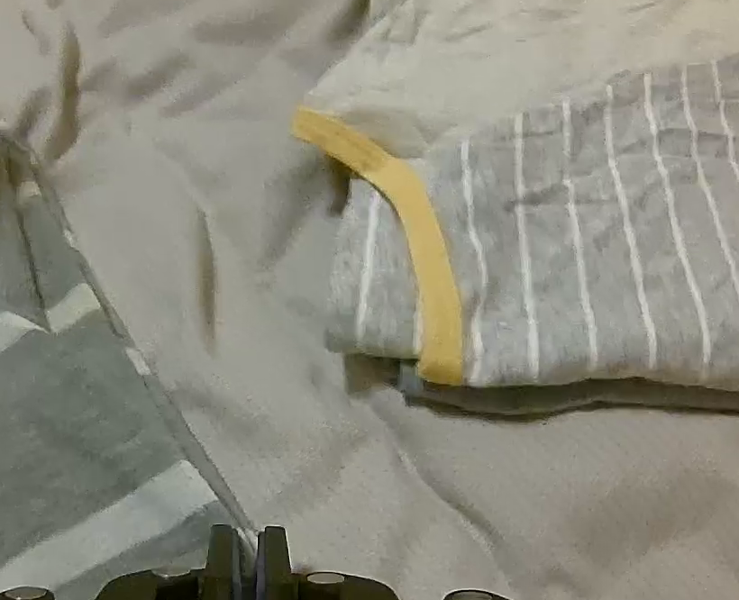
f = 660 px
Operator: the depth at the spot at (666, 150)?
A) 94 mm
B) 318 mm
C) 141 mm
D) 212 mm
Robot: D)
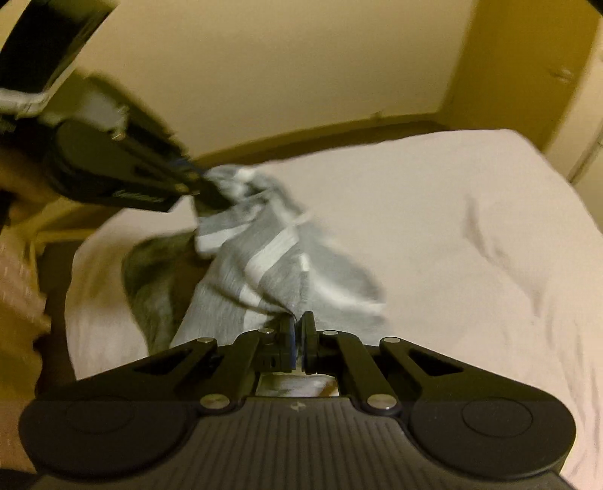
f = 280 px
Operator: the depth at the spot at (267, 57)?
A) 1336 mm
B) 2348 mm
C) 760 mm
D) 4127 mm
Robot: A)
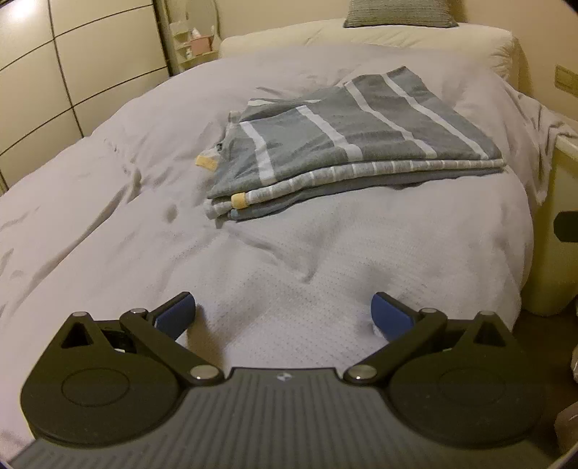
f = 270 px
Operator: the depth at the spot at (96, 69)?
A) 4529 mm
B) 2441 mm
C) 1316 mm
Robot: C)
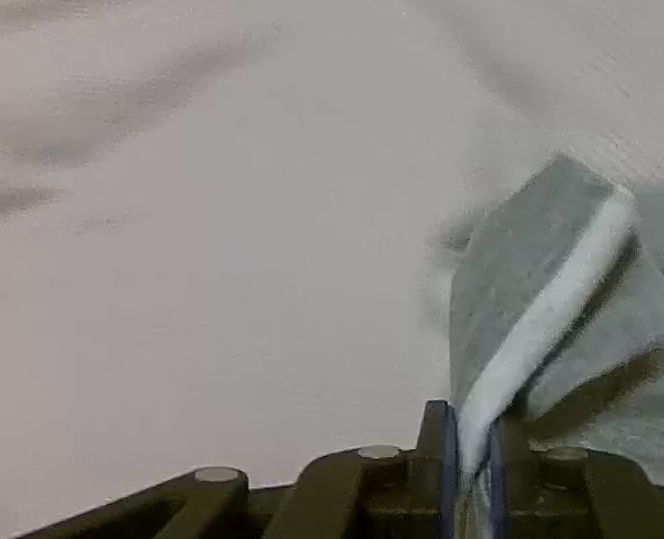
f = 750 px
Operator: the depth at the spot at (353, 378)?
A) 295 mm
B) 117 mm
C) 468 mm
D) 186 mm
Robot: D)
